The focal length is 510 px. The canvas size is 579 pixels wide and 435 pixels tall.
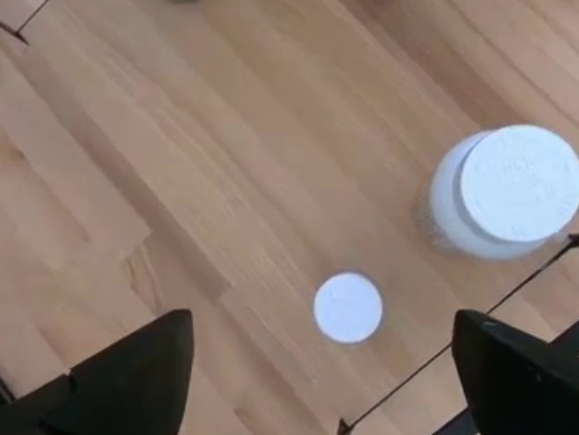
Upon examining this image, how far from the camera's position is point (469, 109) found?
0.399 metres

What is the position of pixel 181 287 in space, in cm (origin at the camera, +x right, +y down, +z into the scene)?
(-9.2, 6.0, 42.2)

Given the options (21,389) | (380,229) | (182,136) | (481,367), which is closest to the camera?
(481,367)

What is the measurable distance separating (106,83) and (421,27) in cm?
25.3

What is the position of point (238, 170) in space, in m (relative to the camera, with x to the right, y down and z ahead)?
(-0.038, -0.034, 0.376)

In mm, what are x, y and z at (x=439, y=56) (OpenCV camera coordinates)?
(118, -126, 405)

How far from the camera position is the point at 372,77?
367 mm

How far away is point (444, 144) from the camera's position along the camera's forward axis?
35.5cm

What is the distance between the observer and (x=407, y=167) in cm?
35.8

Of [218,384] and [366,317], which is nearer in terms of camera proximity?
[366,317]

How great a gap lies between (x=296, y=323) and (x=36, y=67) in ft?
1.095

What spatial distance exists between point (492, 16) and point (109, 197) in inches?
13.67

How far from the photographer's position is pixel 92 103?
399 millimetres

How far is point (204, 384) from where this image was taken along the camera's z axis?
412 mm

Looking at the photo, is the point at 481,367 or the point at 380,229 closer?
the point at 481,367

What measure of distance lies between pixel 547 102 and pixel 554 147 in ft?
0.653

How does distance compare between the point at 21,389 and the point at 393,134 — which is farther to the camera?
the point at 21,389

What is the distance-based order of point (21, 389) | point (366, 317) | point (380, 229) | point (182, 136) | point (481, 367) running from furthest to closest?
point (21, 389)
point (182, 136)
point (380, 229)
point (366, 317)
point (481, 367)

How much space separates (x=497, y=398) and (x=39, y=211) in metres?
0.448

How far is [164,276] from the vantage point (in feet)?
1.395

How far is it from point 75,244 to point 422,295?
0.298m

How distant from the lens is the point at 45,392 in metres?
0.066

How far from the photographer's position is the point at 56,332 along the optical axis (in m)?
0.437
